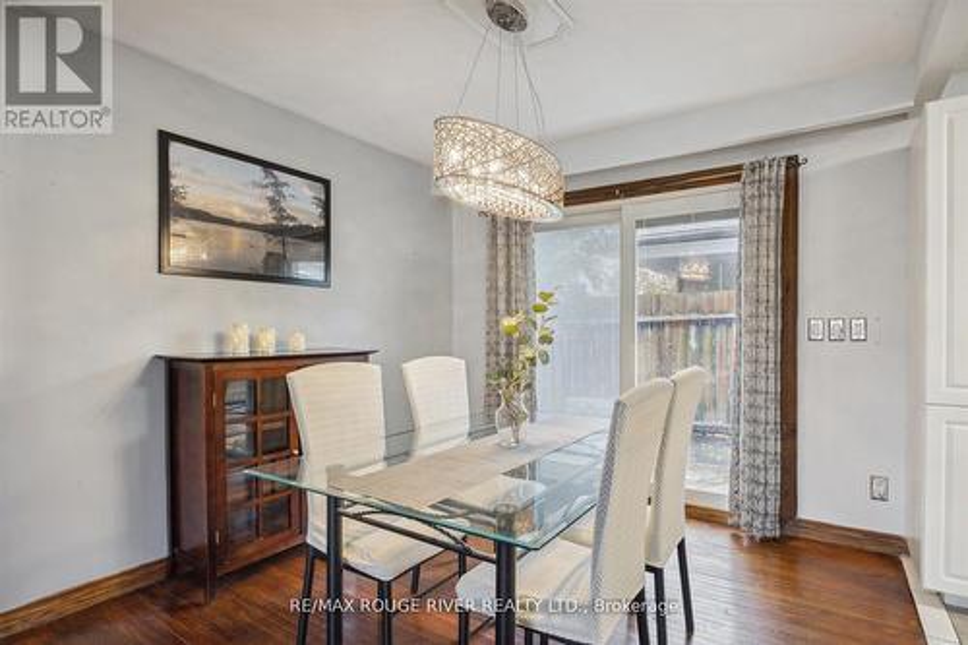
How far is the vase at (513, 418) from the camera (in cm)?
223.2
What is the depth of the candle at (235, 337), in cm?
271.9
